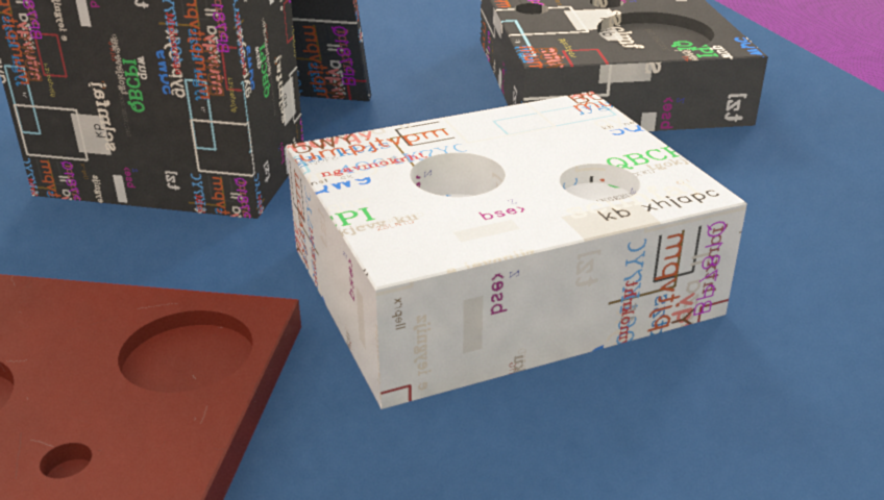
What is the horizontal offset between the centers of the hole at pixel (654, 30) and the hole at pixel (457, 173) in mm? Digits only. 162
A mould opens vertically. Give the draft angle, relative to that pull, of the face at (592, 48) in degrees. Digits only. 90
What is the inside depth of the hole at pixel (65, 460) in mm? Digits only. 5
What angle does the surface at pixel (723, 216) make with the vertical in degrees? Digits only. 0
